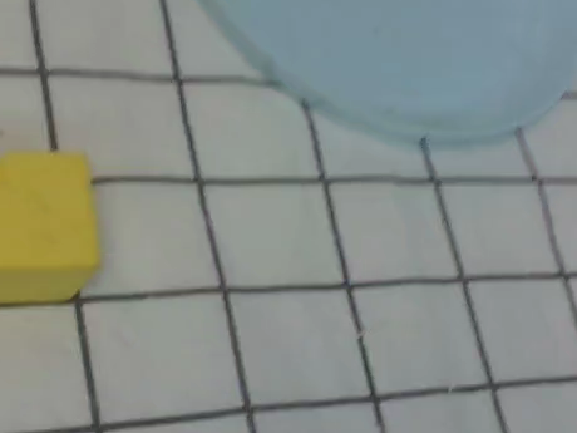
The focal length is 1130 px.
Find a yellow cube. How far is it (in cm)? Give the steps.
Location: (20, 211)
Edge pixels: (16, 153), (26, 302)
Size in pixels = sqrt((26 - 16)**2 + (302 - 153)**2) = 149 px
Physical size ~ 4.3 cm
Distance = focal length * physical size / size in pixels = 1130 * 4.3 / 149 = 32.6 cm
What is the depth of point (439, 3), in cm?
45.8
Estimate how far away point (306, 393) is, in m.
0.358
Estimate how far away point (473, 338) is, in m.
0.397
